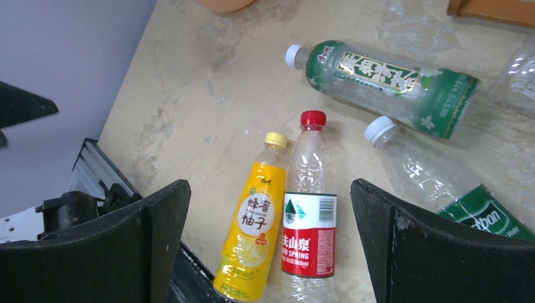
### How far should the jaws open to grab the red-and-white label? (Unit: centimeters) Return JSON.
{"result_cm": 5.7}

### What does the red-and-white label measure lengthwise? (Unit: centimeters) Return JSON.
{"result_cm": 8.9}

